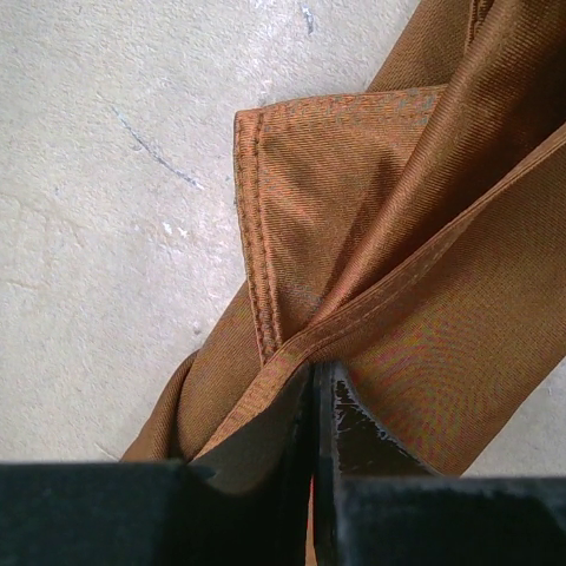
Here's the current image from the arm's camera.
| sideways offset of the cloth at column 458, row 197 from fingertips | right 0.03 m |
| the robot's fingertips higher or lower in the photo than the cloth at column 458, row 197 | lower |
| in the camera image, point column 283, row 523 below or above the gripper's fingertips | below |
